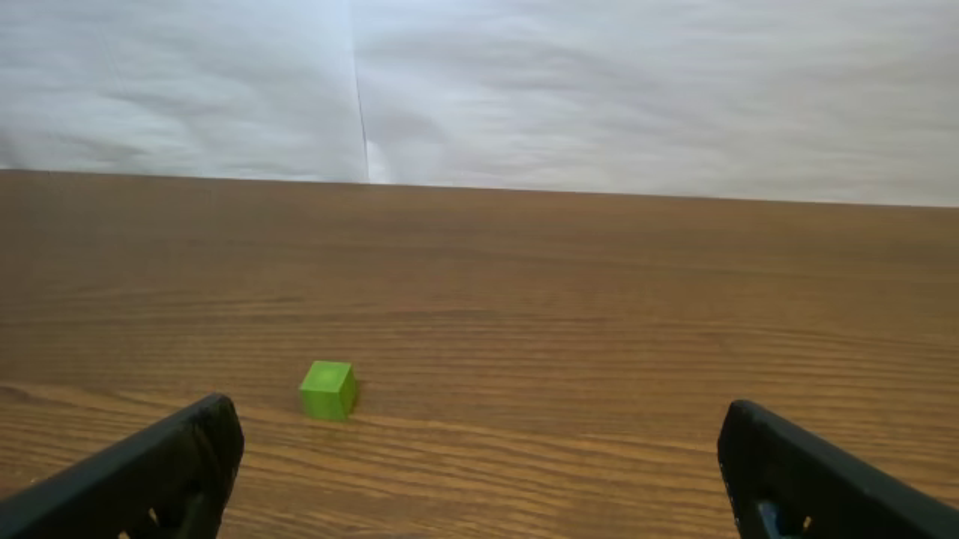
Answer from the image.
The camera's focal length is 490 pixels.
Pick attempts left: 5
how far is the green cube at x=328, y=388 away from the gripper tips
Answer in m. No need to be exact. 0.23 m
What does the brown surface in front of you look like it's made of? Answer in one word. Wood
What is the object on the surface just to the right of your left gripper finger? It is a small green cube.
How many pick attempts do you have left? I have 5 pick attempts left.
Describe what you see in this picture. A small green cube sits on a brown wood-grain surface in front of a white sheet-like backdrop, with my two dark gripper fingers showing at the lower left and right.
